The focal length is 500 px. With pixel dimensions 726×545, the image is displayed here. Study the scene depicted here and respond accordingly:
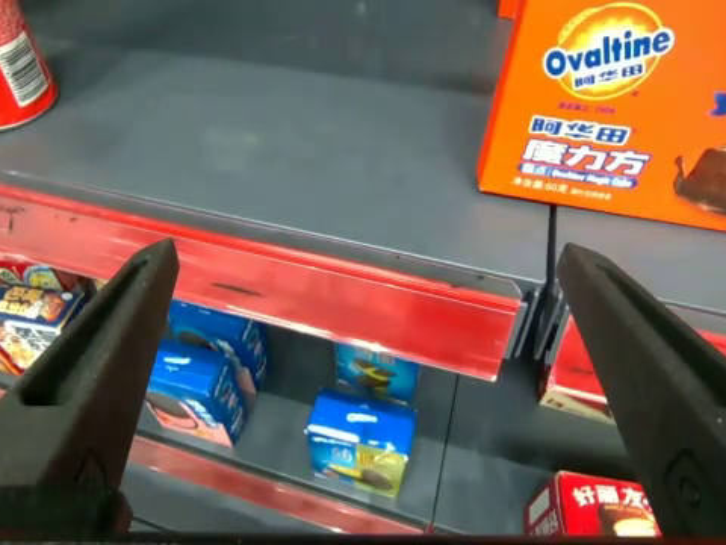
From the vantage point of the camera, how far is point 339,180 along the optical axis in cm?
25.6

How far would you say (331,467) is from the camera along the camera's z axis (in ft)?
1.807

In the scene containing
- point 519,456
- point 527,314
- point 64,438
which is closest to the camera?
point 64,438

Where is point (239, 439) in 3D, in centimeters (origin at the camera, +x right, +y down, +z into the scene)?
(-15.3, 20.7, 60.5)

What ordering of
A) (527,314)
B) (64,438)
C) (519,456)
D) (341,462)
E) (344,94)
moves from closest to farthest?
(64,438), (527,314), (344,94), (341,462), (519,456)

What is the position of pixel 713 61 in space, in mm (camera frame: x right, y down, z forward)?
(130, -79, 190)

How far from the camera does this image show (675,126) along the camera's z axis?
0.686 ft

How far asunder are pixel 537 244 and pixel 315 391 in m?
0.471

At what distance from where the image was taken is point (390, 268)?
0.222 metres

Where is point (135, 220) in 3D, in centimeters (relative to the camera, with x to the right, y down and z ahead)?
(-11.4, -2.6, 24.0)

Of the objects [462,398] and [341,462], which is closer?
[341,462]

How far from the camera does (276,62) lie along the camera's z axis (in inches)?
13.04

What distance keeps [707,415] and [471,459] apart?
62.0 cm

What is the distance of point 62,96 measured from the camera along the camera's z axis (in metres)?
0.305

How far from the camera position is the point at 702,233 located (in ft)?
0.783

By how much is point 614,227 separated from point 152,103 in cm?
27.1

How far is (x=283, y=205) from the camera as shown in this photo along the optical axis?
24.4cm

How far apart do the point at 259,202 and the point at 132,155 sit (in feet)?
0.278

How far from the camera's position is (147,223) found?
23.9 cm

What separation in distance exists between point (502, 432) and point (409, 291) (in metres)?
0.523

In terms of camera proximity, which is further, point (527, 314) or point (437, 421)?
point (437, 421)

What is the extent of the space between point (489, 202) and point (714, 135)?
0.306ft

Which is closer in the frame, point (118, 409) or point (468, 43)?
point (118, 409)
